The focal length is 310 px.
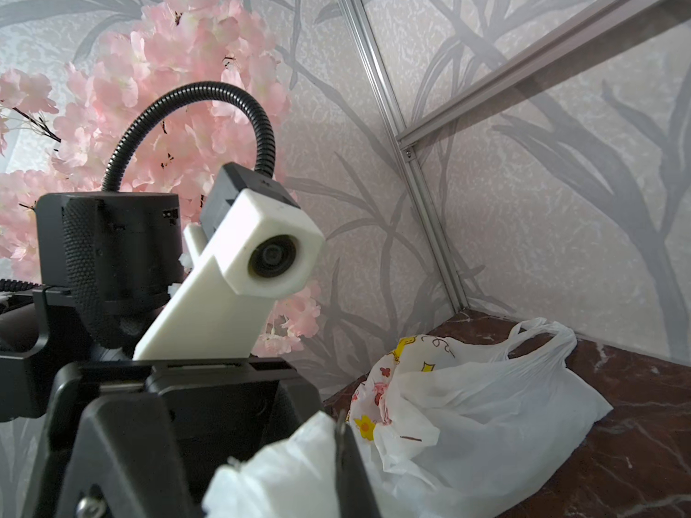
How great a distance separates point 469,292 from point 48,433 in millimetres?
766

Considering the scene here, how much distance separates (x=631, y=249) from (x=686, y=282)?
0.060 m

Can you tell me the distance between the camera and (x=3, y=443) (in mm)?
519

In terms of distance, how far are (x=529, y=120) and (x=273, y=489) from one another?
0.543 metres

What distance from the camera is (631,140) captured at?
37.6 cm

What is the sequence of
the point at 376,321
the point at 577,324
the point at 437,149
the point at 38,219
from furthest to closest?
1. the point at 376,321
2. the point at 437,149
3. the point at 577,324
4. the point at 38,219

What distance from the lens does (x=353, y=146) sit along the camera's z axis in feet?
2.315

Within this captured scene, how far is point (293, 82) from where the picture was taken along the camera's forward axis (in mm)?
659

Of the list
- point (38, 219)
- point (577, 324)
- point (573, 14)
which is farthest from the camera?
point (577, 324)

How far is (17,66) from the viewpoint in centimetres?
50.4

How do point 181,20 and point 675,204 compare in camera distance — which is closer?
point 181,20

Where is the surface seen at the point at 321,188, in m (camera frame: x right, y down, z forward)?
(-0.055, -0.146, 0.689)

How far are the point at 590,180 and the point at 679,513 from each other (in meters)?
0.337

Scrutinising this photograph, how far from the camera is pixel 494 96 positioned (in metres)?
0.497

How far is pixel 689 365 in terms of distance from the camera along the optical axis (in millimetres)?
408

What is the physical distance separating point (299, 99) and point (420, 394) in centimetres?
58.0

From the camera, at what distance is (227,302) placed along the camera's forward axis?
4.80 inches

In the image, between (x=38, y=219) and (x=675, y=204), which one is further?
(x=675, y=204)

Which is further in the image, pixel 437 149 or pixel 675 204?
pixel 437 149

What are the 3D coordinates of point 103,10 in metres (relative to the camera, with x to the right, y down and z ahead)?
(-0.438, -0.419, 0.539)

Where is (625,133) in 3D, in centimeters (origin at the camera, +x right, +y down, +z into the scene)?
(32.4, -13.6, 37.9)

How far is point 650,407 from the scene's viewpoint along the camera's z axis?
0.364 meters

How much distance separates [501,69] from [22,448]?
0.969 metres
